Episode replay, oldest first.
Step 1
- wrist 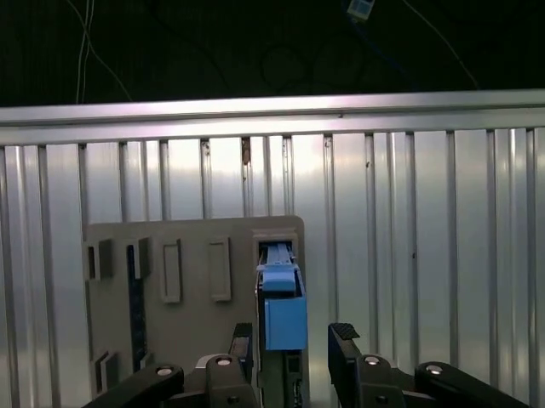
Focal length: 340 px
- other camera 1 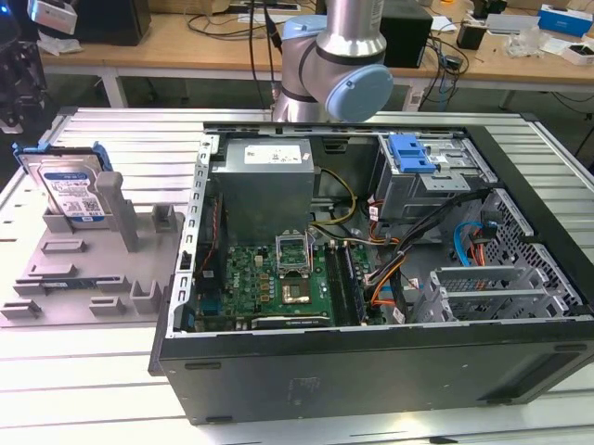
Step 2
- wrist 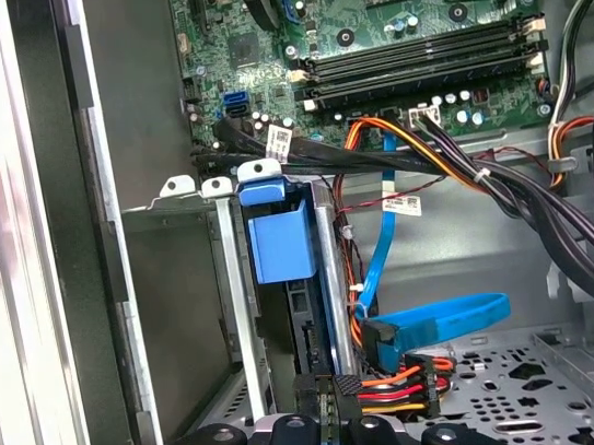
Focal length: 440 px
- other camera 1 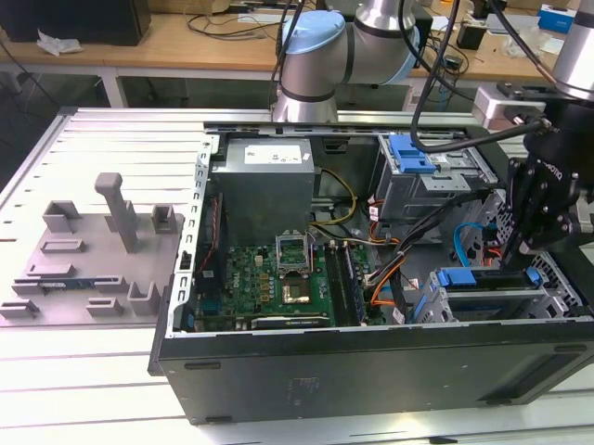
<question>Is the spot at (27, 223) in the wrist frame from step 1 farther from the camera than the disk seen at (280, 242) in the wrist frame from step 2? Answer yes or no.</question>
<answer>yes</answer>
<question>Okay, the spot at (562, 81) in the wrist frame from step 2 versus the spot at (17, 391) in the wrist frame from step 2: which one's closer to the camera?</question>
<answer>spot at (562, 81) in the wrist frame from step 2</answer>
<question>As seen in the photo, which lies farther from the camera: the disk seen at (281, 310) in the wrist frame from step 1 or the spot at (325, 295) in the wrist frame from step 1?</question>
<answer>spot at (325, 295) in the wrist frame from step 1</answer>
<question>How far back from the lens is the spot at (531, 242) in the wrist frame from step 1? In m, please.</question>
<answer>0.333</answer>
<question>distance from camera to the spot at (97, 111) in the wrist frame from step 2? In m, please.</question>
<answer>0.165</answer>
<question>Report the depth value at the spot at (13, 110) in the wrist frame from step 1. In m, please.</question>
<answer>0.326</answer>
